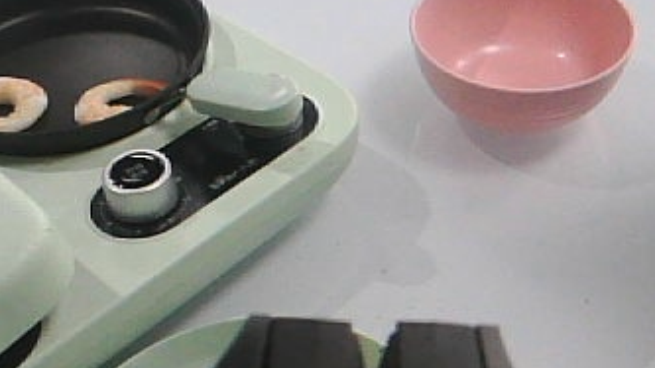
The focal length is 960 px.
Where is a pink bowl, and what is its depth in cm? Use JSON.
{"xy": [524, 46], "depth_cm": 63.2}
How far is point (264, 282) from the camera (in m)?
0.510
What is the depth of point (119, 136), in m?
0.505
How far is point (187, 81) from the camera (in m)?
0.527
